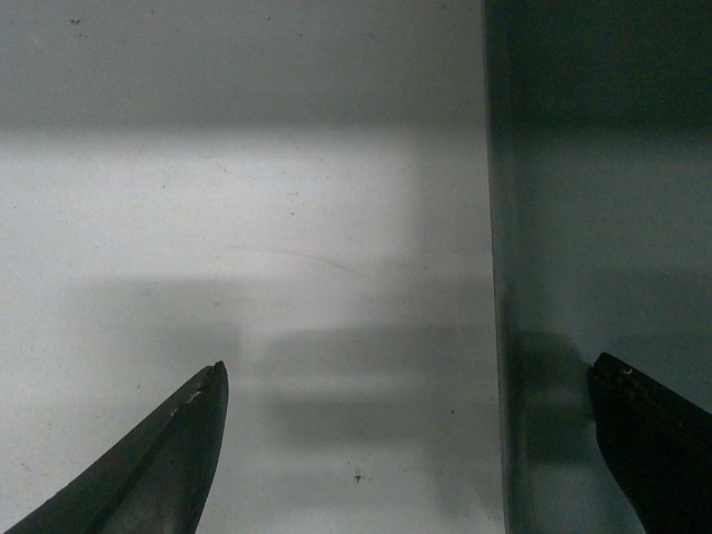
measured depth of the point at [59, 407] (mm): 112
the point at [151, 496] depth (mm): 70
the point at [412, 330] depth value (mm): 111
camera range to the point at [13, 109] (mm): 126
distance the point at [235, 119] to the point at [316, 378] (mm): 73
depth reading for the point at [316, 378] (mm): 110
